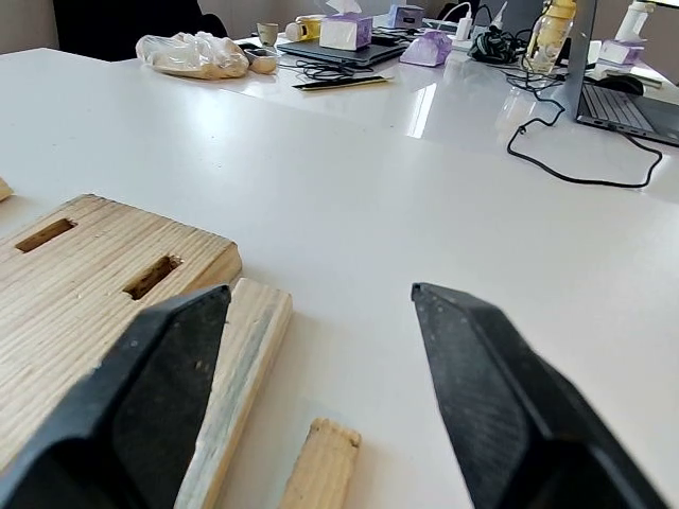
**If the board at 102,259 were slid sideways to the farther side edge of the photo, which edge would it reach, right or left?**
right

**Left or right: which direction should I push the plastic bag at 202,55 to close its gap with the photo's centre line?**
right

